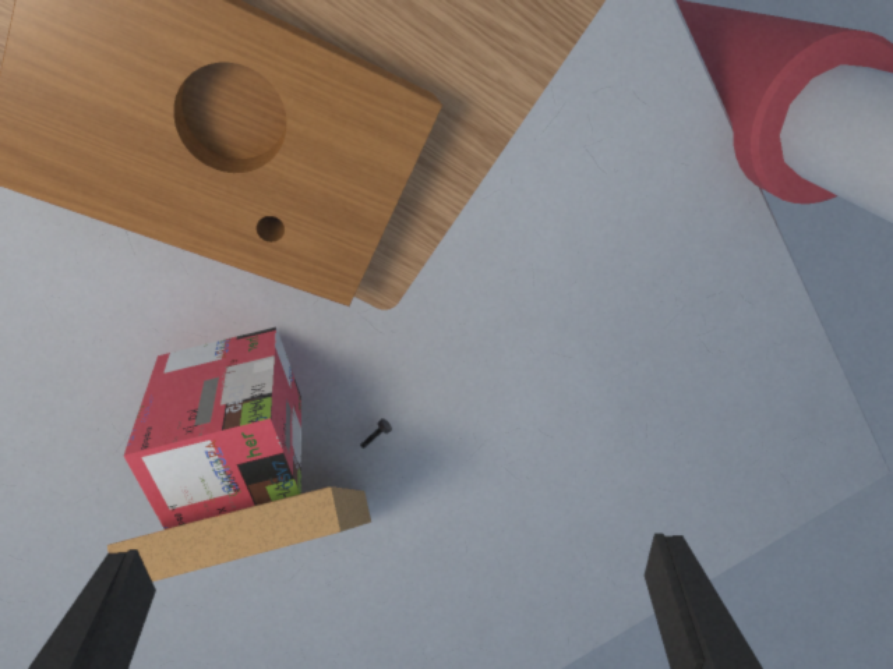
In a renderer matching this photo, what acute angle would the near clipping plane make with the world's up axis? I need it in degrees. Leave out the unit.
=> 59
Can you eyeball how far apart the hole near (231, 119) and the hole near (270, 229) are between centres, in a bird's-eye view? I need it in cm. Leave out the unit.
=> 5
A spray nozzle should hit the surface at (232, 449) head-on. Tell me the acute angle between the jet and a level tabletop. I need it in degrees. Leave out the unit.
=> 90
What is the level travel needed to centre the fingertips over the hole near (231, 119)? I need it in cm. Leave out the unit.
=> 6
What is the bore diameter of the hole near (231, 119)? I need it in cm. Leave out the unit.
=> 5
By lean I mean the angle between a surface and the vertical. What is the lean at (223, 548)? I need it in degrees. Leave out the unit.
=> 46
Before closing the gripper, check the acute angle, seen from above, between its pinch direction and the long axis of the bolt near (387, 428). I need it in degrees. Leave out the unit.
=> 41
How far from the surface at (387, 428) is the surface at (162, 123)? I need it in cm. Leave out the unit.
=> 21
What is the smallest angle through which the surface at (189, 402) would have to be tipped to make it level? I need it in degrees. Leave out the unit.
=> 90
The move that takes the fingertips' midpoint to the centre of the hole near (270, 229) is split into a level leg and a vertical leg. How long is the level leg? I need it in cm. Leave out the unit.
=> 4
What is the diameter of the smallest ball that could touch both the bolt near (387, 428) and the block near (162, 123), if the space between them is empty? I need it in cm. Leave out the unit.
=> 9
